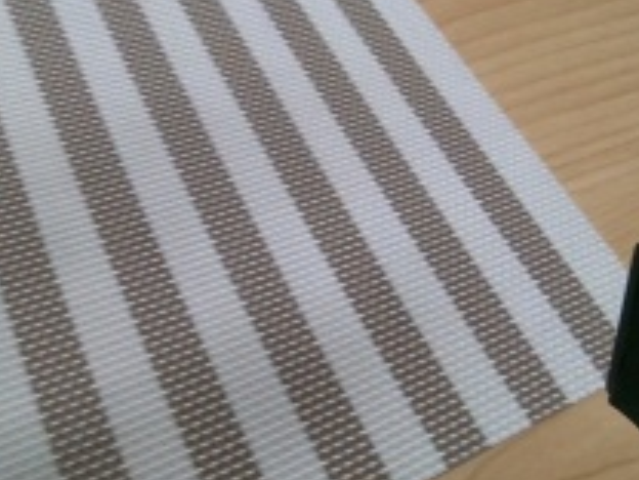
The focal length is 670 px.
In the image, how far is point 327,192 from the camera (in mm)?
161

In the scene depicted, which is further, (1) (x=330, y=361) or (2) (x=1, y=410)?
(1) (x=330, y=361)

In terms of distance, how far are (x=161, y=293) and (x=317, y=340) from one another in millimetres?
34

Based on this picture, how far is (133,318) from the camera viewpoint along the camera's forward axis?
131 mm

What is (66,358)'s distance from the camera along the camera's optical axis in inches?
4.83

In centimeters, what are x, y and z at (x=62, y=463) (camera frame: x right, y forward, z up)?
(-4.6, 11.3, -4.0)

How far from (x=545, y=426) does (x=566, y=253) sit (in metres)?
0.045

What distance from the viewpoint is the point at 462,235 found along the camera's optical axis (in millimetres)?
165

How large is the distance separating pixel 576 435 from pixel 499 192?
0.060 m

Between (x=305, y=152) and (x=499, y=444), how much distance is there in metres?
0.078

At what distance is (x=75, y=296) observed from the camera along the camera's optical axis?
5.09 inches

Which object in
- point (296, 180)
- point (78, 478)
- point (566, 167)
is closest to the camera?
point (78, 478)

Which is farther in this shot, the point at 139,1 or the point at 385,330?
the point at 139,1

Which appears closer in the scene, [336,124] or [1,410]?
[1,410]

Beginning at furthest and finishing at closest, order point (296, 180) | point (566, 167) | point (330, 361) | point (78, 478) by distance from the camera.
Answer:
point (566, 167)
point (296, 180)
point (330, 361)
point (78, 478)

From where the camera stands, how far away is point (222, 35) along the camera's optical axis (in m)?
0.178

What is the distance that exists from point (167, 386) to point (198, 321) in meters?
0.015

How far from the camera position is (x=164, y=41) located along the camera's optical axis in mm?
171

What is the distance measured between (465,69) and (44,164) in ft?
0.396

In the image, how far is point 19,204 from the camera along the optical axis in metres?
0.136

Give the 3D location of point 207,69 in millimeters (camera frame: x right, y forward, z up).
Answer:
(-29, 170, 44)

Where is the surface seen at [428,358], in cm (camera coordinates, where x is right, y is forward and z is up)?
(2.2, 14.6, -2.5)

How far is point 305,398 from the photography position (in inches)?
5.24
